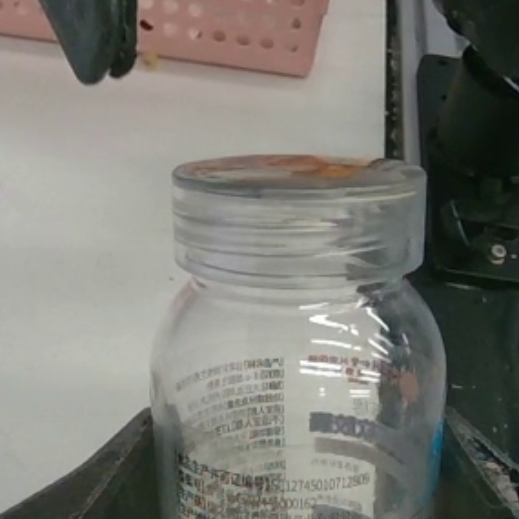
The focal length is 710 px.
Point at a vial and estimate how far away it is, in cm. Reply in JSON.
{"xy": [297, 366], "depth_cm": 9.8}
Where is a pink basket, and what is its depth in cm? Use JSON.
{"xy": [221, 2], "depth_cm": 41.5}
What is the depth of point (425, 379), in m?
0.107
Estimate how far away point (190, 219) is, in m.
0.097
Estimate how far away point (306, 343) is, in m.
0.098
